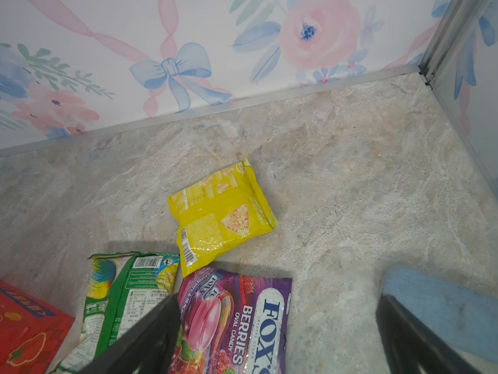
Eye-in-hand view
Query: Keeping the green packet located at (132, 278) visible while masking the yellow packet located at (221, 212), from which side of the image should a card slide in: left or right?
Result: right
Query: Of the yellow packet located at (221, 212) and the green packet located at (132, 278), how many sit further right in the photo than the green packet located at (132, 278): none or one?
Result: one
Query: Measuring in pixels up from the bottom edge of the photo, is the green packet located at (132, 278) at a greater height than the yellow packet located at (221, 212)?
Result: no
